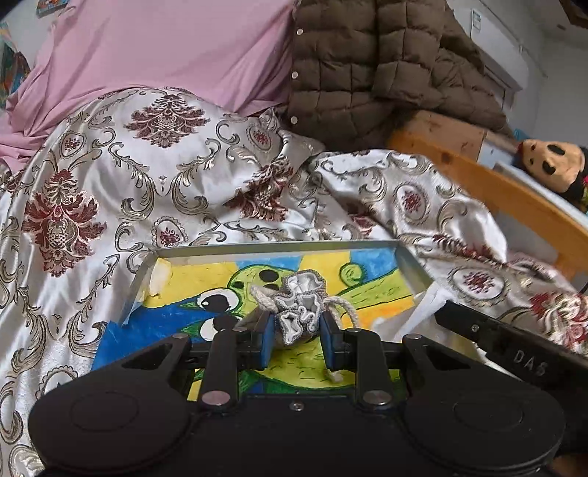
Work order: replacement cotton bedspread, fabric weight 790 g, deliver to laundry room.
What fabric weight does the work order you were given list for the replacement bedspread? 790 g
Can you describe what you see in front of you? My black gripper is over a brightly painted blue, yellow and green panel holding a bunched-up patterned cloth, with a shiny patterned fabric, a pink cloth and a brown quilted item behind it.
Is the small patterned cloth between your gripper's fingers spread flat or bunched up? Bunched up
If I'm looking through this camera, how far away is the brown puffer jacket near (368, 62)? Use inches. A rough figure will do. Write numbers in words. twenty-two inches
